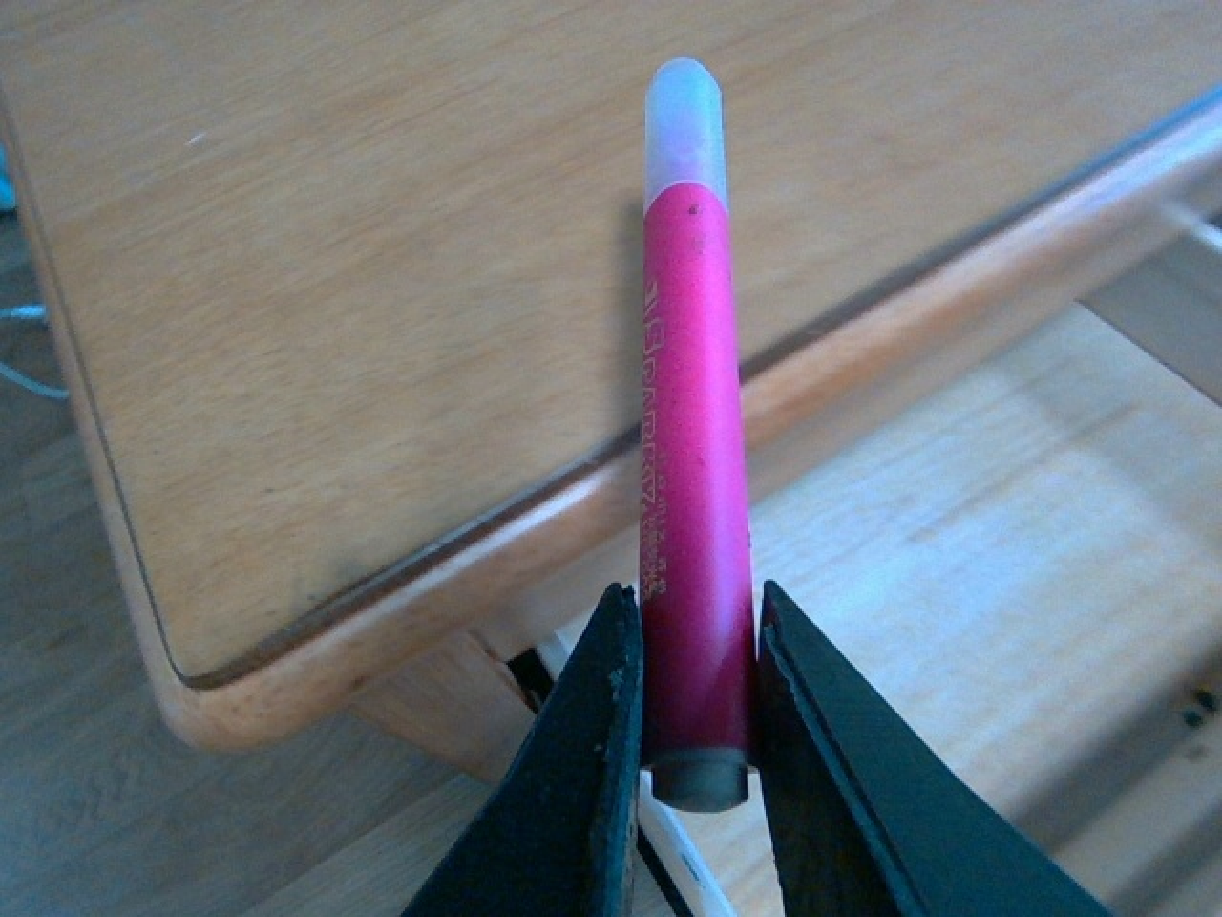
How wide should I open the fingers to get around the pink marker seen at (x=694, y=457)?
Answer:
14 mm.
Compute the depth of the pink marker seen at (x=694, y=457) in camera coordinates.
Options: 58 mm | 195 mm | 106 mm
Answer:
106 mm
